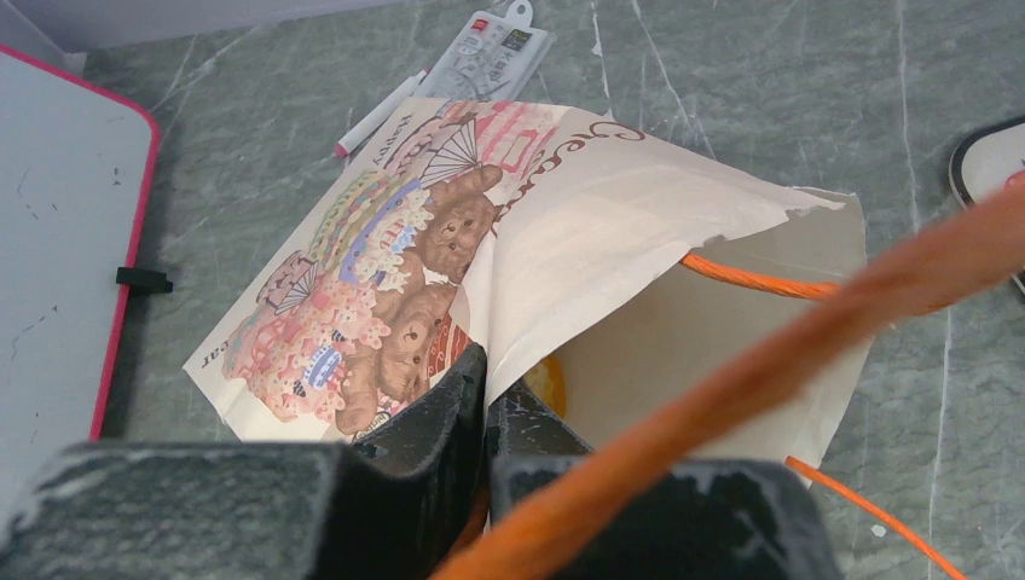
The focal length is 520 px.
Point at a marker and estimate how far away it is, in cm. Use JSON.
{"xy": [351, 139], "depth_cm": 43.4}
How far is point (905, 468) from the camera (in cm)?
31.6
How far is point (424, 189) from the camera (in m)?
0.220
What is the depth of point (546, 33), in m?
0.456
